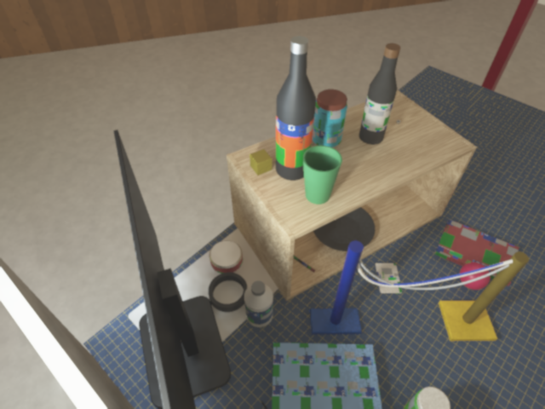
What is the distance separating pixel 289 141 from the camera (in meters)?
0.79

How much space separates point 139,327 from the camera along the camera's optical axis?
0.92 metres

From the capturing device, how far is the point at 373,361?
0.83m

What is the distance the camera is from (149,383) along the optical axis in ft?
2.74

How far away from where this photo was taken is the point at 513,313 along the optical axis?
0.95 meters

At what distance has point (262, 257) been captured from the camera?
1.00 m

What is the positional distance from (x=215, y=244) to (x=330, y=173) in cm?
42.0

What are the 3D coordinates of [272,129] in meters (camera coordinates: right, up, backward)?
(-0.003, 0.522, -2.753)

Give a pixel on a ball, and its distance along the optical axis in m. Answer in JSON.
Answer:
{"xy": [479, 283], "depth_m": 0.949}

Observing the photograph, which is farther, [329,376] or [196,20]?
[196,20]

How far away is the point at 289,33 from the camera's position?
143.67 inches

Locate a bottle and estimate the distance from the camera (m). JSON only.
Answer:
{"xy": [380, 98], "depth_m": 0.857}

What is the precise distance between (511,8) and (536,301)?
4.14 m

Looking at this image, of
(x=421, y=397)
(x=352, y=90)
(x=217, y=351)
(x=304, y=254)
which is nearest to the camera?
(x=421, y=397)

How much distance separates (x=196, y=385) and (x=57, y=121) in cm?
257.6

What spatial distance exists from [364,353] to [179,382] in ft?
1.41

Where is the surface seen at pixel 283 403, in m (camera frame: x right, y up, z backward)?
(0.023, -0.391, -0.782)

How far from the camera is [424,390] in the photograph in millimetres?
735
